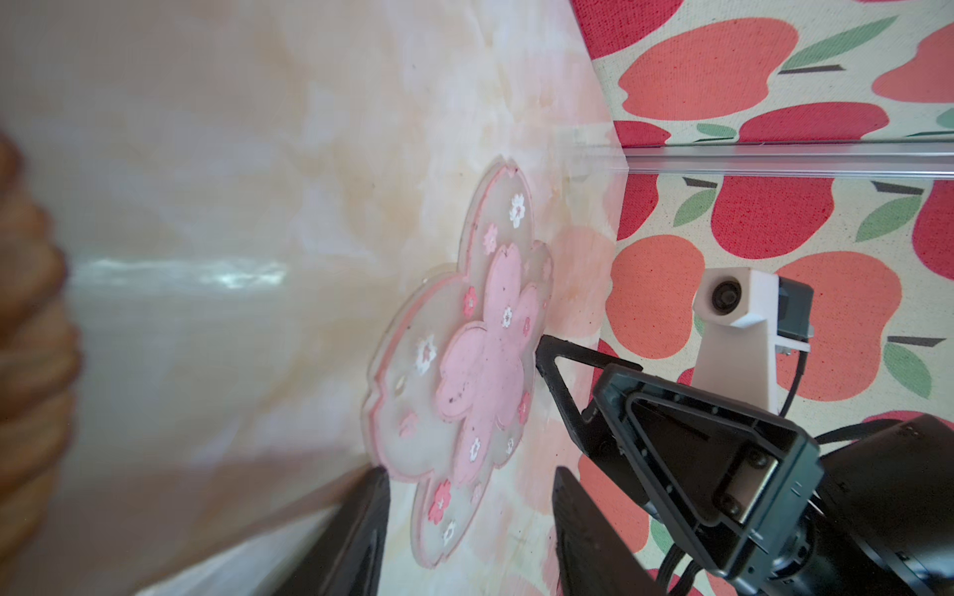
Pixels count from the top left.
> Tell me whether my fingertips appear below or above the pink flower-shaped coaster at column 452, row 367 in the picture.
Below
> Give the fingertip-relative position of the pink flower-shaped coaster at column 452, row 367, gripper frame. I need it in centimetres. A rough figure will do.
Left 1 cm; up 1 cm; forward 4 cm
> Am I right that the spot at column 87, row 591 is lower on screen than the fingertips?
Yes
